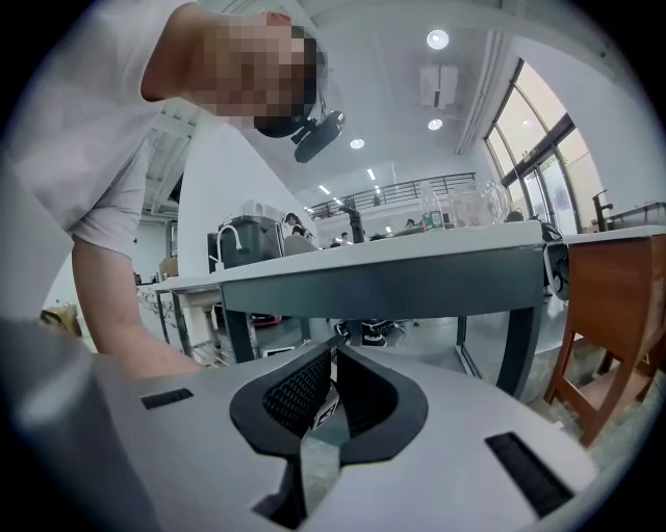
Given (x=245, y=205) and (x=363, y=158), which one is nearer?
(x=245, y=205)

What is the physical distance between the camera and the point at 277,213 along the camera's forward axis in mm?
3104

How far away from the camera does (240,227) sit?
1.303 metres

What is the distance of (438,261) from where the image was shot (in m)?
0.174

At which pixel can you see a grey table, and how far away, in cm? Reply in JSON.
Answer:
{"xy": [395, 276], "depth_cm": 19.8}

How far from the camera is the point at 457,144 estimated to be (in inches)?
155.23

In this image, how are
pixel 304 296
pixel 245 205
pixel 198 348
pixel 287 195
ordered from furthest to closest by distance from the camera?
1. pixel 287 195
2. pixel 245 205
3. pixel 198 348
4. pixel 304 296

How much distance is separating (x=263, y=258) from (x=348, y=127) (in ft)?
16.909

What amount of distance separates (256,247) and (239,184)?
6.643 feet

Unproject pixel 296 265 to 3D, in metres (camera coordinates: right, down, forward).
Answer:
(-0.064, -0.004, 0.258)

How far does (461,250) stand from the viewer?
16.0 cm

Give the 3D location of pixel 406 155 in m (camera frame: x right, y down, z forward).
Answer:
(2.621, -4.112, 4.729)

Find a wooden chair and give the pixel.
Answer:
(613, 301)

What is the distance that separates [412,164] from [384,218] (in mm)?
2496

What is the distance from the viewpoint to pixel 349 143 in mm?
4476

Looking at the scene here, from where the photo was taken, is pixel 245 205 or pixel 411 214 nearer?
pixel 245 205

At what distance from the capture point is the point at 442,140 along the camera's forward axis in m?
3.959

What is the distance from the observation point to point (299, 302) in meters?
0.268

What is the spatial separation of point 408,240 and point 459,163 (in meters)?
7.354
